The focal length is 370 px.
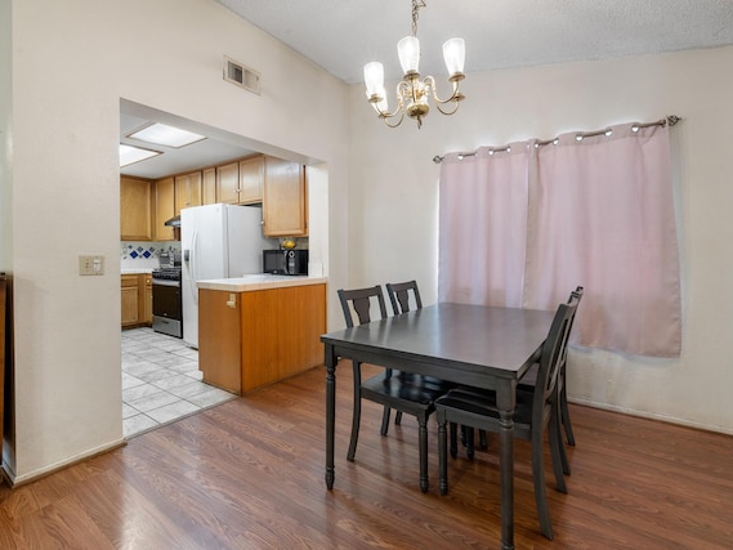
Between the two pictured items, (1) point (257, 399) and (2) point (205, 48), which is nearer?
(2) point (205, 48)

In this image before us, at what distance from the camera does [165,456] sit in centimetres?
200

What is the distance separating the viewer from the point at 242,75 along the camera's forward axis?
103 inches

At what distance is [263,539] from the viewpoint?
1.44 metres

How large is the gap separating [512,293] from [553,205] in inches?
28.6

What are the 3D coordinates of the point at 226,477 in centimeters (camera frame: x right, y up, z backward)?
(-71, -102, -183)

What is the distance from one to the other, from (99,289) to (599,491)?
2737mm

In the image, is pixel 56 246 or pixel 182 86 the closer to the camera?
pixel 56 246

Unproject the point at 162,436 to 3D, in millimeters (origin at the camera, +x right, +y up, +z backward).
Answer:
(-1258, -993, -2228)

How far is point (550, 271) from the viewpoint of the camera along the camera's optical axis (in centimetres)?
281

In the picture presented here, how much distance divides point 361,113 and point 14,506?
370cm

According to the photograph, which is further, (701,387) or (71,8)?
(701,387)

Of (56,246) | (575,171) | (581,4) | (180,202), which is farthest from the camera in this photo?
(180,202)

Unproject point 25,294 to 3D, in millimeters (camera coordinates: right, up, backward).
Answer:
(-1628, -92, -1702)

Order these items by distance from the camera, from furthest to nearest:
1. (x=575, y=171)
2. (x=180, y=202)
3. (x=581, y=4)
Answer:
(x=180, y=202), (x=575, y=171), (x=581, y=4)

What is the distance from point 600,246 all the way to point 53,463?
3.54 metres

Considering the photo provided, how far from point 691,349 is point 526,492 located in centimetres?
166

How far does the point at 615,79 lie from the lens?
2.63 metres

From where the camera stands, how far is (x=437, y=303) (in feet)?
10.5

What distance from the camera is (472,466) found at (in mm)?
1974

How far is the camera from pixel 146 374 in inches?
132

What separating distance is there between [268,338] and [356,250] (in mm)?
1286

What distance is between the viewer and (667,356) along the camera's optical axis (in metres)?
2.51
